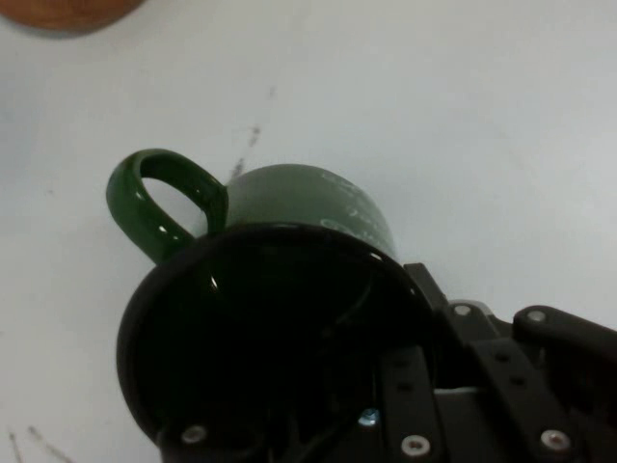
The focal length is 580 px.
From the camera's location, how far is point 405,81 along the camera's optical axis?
1.026 feet

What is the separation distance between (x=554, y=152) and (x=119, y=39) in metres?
0.250

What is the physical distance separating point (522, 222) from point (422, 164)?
59 mm

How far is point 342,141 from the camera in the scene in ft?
1.051

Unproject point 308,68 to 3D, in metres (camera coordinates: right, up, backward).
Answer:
(0.000, 0.089, -0.322)

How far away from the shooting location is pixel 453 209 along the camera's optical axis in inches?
12.25

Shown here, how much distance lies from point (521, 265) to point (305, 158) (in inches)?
5.05

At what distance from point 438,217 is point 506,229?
35mm

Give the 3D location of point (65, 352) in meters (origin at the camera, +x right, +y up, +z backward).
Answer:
(-0.146, -0.073, -0.352)

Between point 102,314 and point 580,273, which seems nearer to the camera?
point 580,273

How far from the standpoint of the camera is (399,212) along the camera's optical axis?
31.6cm

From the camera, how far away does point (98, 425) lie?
349 mm

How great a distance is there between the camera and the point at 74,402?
0.351 meters

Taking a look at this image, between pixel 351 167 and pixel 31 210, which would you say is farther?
pixel 31 210

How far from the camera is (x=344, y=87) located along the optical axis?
319mm

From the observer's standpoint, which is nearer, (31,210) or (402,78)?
(402,78)

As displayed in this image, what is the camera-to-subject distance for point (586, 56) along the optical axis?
0.296m

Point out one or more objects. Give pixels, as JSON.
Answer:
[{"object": "linkage", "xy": [481, 387]}, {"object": "green mug", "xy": [290, 242]}]
